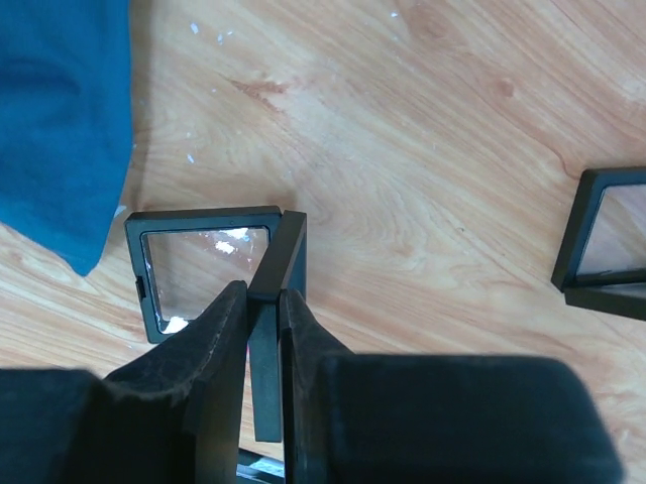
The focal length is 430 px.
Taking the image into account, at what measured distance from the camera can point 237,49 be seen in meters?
0.177

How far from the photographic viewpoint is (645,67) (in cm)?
21.4

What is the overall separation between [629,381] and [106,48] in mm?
373

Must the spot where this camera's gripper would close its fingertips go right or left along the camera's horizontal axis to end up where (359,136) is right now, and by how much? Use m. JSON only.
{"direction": "right", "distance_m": 0.037}

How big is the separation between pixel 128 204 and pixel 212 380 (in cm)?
14.7

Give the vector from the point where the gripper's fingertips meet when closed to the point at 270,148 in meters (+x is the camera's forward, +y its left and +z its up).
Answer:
(0.050, 0.004, 0.060)

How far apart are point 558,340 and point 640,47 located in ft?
0.553

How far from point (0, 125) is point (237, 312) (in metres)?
0.128

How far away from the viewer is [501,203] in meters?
0.233

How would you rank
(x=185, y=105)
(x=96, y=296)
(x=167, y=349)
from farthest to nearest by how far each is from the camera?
(x=96, y=296) > (x=185, y=105) > (x=167, y=349)

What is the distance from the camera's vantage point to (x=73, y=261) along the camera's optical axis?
18.7cm

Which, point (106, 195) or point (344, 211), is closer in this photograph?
point (106, 195)

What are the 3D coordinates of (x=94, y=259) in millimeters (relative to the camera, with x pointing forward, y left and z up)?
(182, 101, -8)

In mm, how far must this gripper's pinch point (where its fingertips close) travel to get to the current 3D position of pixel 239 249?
73

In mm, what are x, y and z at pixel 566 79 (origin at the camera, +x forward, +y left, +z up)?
(209, -111, 75)

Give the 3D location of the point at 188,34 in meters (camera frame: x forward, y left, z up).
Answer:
(0.171, 0.055, 0.085)

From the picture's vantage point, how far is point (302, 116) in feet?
0.637

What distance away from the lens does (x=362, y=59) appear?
188mm

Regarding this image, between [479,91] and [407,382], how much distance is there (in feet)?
0.652

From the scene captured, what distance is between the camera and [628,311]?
21.4cm

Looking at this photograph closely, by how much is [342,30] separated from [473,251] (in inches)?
5.28

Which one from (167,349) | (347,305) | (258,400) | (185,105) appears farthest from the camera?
(347,305)

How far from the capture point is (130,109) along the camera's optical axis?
0.542 ft

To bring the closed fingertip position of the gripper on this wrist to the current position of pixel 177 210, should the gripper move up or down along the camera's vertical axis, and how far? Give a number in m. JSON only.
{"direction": "up", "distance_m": 0.032}

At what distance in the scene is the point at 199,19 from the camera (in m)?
0.169

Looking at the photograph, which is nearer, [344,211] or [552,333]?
[344,211]

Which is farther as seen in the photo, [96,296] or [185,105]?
[96,296]
